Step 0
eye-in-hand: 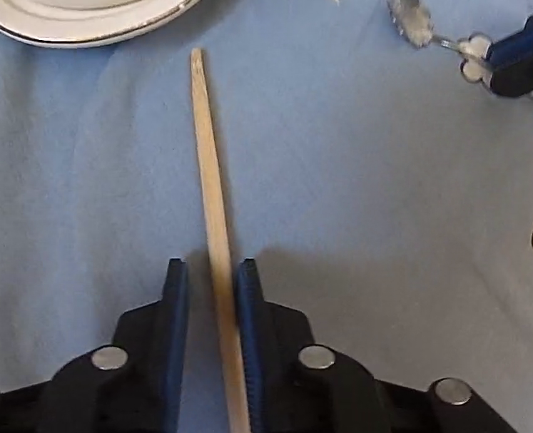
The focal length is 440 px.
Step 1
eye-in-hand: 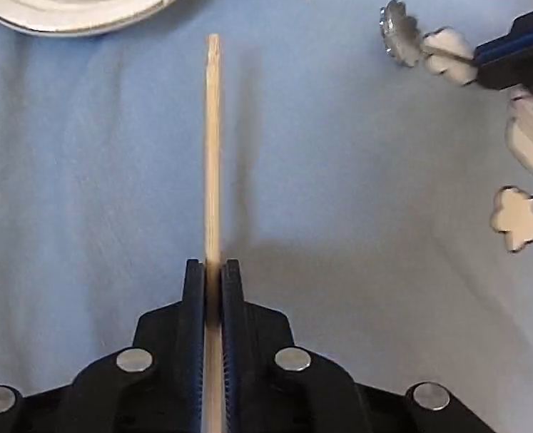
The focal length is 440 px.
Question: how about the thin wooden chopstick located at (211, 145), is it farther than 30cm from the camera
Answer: No

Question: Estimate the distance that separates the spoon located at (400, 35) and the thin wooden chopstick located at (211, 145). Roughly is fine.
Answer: 9cm

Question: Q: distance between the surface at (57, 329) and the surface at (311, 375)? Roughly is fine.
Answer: 8cm

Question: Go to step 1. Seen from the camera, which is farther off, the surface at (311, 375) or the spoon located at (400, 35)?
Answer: The spoon located at (400, 35)

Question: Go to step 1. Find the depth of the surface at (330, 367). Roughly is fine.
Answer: 8cm

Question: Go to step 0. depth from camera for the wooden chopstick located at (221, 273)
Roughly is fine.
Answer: 13cm

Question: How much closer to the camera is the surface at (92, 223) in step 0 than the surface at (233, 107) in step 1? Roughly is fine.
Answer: 3cm

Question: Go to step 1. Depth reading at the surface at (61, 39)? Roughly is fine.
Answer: 14cm

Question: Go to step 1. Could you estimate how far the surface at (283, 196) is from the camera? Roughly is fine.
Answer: 15cm

